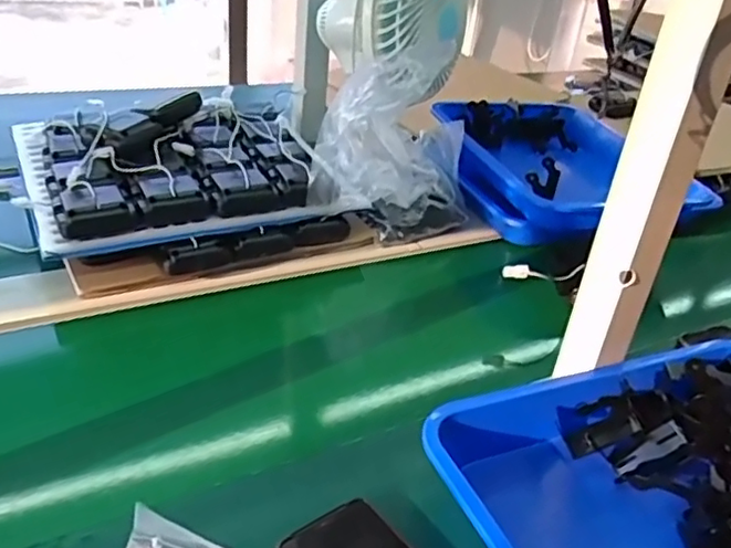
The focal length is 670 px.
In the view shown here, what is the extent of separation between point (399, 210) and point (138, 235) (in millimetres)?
303

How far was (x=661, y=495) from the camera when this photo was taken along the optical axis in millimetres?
496

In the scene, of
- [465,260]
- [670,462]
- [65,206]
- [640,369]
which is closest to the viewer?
[670,462]

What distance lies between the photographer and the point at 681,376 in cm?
54.2

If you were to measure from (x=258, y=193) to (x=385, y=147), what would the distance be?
15.1cm

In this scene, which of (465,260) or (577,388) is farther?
(465,260)

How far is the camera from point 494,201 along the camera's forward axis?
2.829ft

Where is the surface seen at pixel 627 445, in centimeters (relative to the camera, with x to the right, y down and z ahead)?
(21.6, 14.2, 54.9)

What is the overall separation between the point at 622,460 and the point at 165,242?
0.476 meters

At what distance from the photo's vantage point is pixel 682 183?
0.502 meters

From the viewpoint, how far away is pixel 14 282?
73.1 cm

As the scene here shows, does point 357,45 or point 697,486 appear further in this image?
point 357,45

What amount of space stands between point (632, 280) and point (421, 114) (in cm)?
55.6

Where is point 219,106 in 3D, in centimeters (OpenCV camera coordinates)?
(-18.4, -21.2, 86.1)

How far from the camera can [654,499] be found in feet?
1.628

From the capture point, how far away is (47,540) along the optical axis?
17.41 inches

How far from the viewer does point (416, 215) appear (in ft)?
2.682

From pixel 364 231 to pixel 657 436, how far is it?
40.9cm

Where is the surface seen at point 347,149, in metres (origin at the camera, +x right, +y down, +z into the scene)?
(-0.020, -0.143, 0.774)

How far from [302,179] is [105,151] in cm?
21.4

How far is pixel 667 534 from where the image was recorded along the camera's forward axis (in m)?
0.476

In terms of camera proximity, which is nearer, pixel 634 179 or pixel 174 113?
pixel 634 179

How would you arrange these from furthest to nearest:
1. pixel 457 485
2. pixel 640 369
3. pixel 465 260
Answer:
1. pixel 465 260
2. pixel 640 369
3. pixel 457 485
